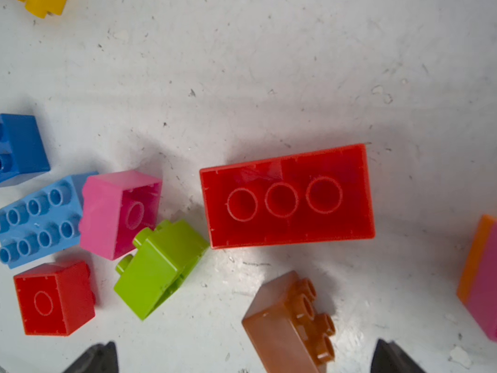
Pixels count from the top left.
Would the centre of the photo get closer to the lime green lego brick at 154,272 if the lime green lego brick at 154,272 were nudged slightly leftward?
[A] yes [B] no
B

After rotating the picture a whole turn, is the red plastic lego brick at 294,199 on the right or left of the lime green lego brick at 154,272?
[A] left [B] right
B

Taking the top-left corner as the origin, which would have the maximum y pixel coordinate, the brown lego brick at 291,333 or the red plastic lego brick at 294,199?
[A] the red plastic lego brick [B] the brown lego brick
B

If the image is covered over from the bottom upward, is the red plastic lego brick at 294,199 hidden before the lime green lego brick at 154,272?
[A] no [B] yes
A

